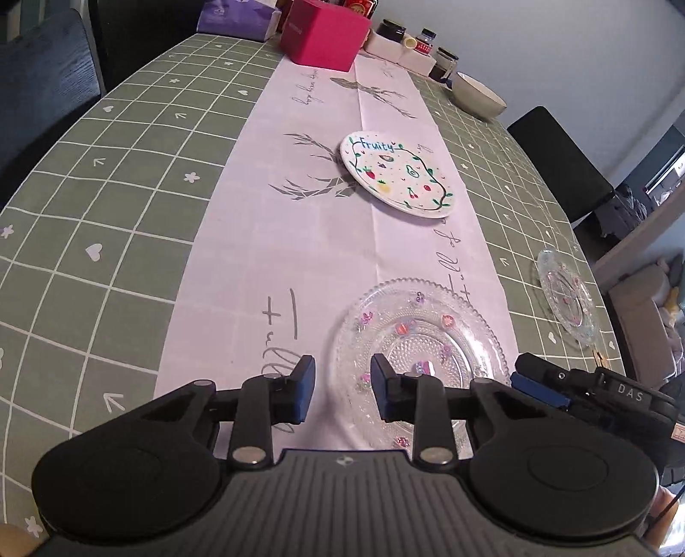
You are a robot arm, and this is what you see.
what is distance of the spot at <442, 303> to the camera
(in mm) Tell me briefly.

Measured from the camera, the spot at <442, 303> is 259 mm away.

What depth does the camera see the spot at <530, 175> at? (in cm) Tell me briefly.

The camera sees the spot at <530, 175> at a depth of 56.8 cm.

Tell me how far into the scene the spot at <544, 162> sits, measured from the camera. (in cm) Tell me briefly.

Seen from the camera, the spot at <544, 162> lies at a depth of 62.0 cm.

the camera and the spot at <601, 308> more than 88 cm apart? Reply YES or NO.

NO

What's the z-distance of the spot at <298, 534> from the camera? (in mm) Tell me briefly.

The z-distance from the camera to the spot at <298, 534> is 39 mm.

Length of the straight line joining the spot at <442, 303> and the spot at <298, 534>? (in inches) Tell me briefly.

The straight-line distance between the spot at <442, 303> and the spot at <298, 534> is 9.4 in.

